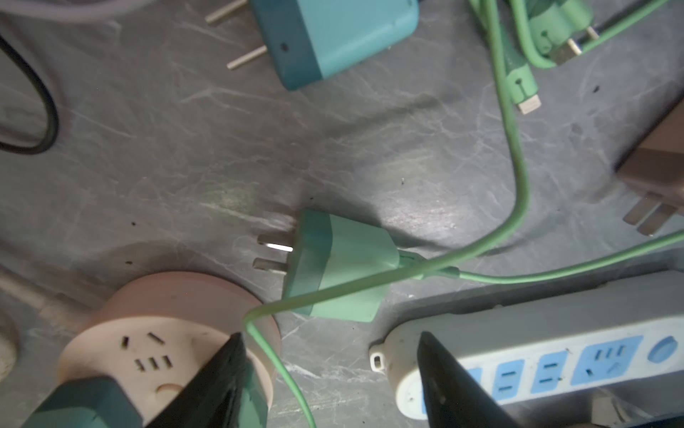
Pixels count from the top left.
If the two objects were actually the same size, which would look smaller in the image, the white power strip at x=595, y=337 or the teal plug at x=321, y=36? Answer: the white power strip
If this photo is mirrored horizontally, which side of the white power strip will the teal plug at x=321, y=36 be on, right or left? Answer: right
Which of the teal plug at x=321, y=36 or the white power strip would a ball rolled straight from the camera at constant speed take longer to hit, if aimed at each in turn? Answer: the white power strip
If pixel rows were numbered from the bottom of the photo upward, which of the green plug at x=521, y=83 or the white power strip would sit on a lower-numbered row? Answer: the white power strip
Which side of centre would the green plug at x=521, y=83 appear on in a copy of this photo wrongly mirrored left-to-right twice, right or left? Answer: right
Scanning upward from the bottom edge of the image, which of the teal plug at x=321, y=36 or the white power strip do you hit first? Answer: the white power strip
